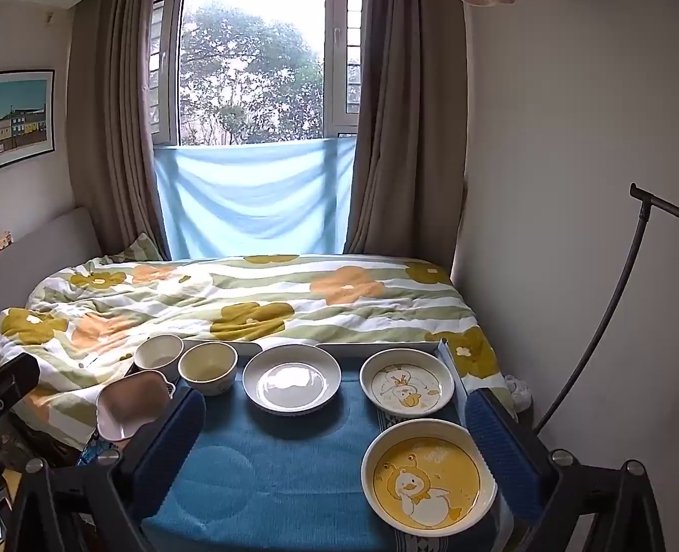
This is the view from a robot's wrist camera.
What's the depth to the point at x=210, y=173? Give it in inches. It's 61.4 in away.
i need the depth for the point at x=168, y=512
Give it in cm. Close to 28.3 cm.
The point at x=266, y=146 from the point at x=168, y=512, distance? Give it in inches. 64.2 in or so.
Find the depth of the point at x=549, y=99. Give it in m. Close to 0.676 m.
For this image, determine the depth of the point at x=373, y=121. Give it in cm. Its depth is about 134.4 cm.
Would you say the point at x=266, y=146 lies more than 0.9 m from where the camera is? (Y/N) Y
